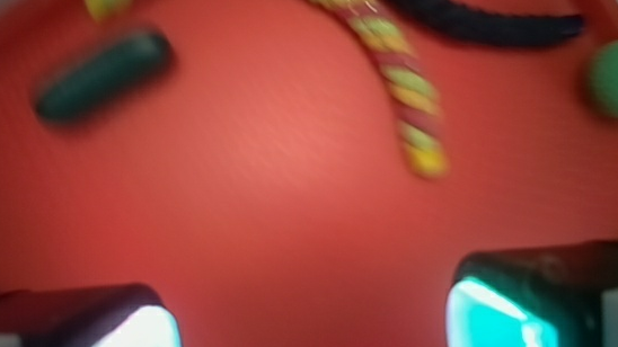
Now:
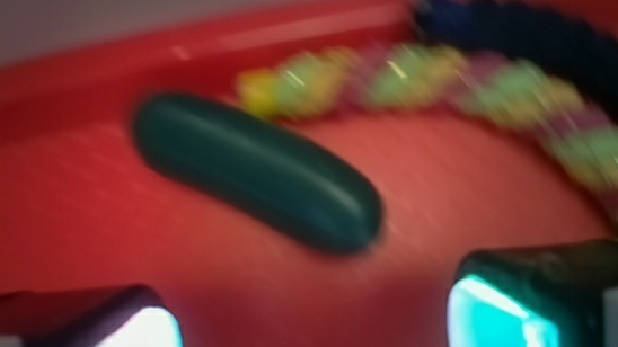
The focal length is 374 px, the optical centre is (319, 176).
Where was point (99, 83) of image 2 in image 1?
[13, 34]
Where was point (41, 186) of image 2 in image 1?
[6, 104]
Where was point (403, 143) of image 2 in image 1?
[185, 0]
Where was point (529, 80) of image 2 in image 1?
out of view
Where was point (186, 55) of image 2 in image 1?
out of view
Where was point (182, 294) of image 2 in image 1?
[102, 122]
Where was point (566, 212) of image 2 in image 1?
[286, 2]
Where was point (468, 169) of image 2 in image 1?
[225, 0]
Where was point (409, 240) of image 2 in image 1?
[206, 48]
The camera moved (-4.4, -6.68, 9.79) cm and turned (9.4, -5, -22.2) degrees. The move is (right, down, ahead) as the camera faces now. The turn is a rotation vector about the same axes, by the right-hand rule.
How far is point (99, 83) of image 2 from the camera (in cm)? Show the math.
Match in image 1: (13, 34)
Lens distortion: too large to triangulate
Estimated depth ≈ 10.5 cm
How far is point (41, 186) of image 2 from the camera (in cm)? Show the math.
Match in image 1: (6, 104)
Lens distortion: too large to triangulate
Estimated depth ≈ 10.8 cm
